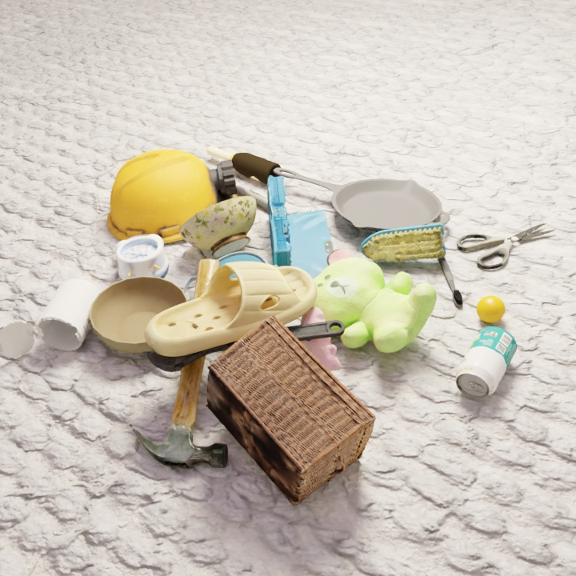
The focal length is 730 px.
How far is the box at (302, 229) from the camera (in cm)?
124.9
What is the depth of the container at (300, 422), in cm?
90.2
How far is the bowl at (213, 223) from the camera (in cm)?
126.5
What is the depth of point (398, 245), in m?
1.19
